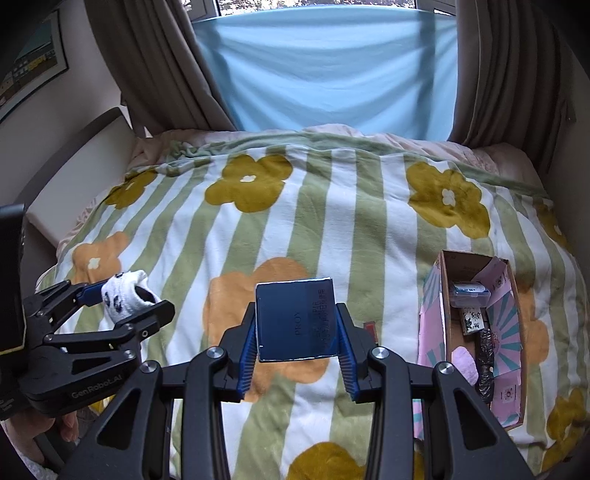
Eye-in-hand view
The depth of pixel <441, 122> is 69.2 cm.
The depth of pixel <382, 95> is 73.2 cm.
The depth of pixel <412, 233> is 41.9 cm.
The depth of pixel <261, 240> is 48.3 cm.
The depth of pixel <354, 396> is 6.4 cm.
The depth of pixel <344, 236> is 46.1 cm.
